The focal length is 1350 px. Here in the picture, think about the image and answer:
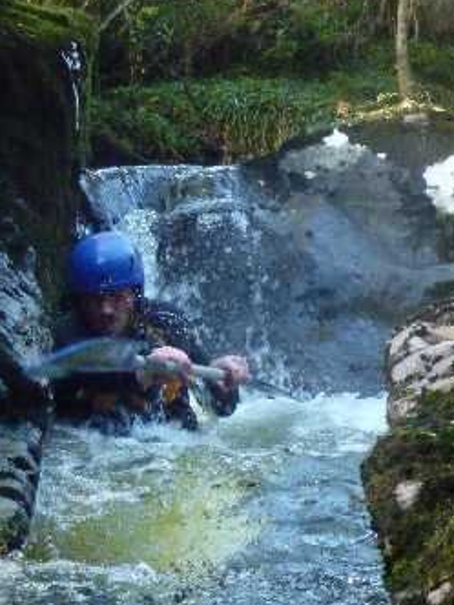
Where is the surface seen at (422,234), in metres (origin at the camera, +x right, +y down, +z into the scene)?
(1.33, -0.46, 9.25)

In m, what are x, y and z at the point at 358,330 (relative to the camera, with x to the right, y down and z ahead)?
(0.84, 0.18, 8.69)

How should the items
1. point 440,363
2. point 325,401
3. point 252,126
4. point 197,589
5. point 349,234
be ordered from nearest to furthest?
point 440,363, point 197,589, point 325,401, point 349,234, point 252,126

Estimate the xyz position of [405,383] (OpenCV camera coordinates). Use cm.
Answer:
(43, 19, 325)

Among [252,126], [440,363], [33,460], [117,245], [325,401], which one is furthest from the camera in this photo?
[252,126]

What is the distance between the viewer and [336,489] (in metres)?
5.32

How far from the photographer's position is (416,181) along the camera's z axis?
9.49 m

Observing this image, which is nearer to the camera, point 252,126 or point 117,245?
point 117,245

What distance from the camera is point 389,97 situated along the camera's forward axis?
13383mm

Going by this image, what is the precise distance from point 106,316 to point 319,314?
3.02m

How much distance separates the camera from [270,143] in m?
12.9

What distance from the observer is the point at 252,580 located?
13.6 ft

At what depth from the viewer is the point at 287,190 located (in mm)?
9449

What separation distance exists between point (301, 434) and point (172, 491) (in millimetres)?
1378

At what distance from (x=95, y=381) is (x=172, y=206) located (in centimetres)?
333

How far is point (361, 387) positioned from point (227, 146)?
5.21 meters

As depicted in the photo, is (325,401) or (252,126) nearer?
(325,401)

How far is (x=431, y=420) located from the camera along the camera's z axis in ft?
9.20

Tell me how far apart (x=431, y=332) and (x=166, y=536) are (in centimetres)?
152

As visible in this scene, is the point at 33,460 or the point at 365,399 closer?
the point at 33,460

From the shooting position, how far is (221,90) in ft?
44.8

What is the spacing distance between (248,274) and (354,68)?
6670mm

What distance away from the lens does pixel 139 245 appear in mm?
8935
